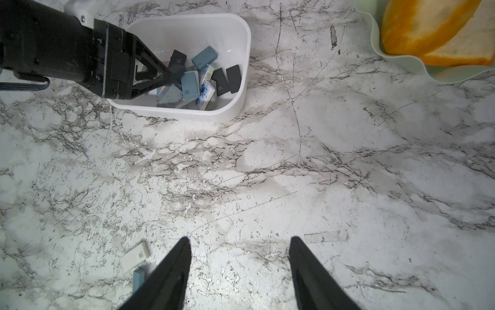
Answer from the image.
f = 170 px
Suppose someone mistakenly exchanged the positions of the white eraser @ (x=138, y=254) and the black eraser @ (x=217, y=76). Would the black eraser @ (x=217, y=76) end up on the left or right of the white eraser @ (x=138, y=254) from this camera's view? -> left
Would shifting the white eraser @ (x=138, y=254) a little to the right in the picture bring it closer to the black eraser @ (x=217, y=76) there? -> yes
